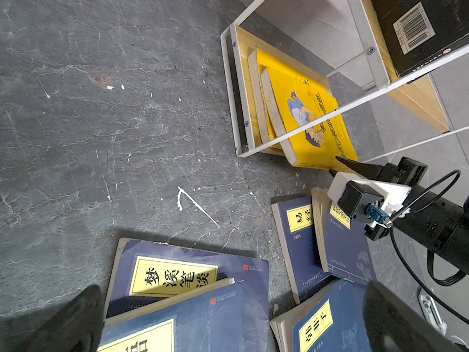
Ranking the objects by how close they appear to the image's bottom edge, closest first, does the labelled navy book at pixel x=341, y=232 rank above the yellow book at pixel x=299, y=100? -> yes
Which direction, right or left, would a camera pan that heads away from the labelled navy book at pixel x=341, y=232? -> left
